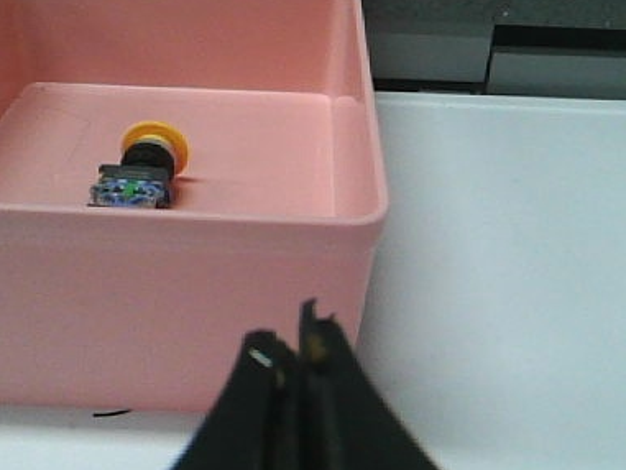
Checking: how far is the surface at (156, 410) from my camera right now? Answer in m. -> 0.330 meters
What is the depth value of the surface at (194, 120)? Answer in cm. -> 53.2 centimeters
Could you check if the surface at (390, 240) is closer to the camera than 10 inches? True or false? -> False
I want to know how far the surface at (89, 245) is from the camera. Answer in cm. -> 27.4 centimeters
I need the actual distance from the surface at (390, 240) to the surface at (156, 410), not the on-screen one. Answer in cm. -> 16.4 centimeters
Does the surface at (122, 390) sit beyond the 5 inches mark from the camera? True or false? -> True
